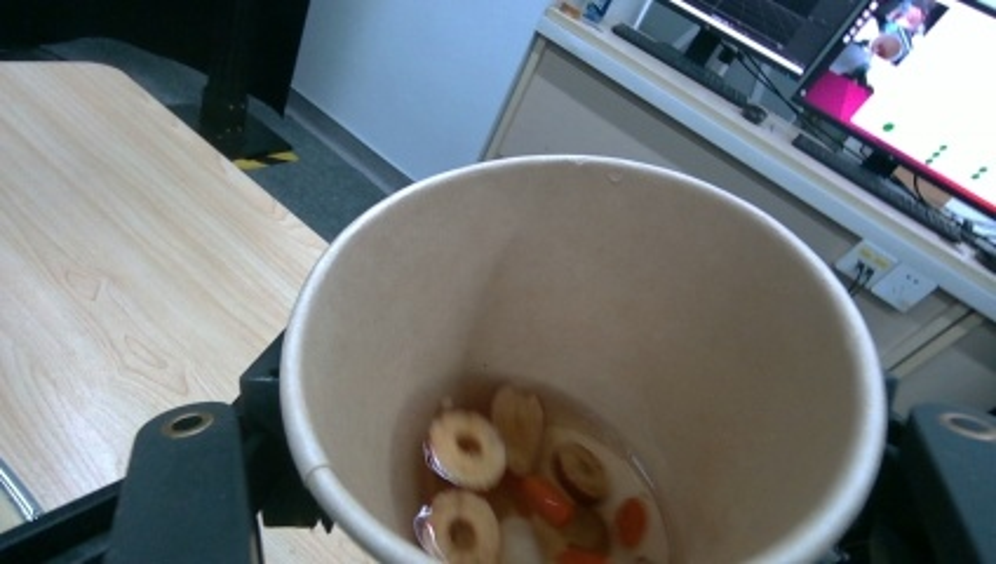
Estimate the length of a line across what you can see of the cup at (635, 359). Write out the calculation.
Actual size ≈ 7.7 cm
Opposite edges: (283, 359), (877, 359)
Size in pixels = 877 - 283 = 594 px
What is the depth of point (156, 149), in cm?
48.2
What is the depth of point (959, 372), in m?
1.131
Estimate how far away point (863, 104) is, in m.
1.331
